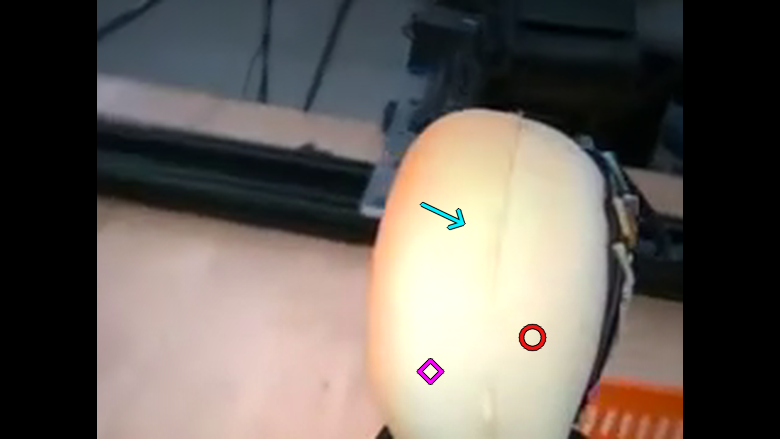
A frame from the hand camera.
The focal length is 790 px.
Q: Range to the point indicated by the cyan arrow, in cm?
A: 8.8 centimeters.
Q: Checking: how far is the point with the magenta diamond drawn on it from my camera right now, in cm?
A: 7.9 centimeters.
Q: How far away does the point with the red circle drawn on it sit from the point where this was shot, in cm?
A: 7.9 centimeters.
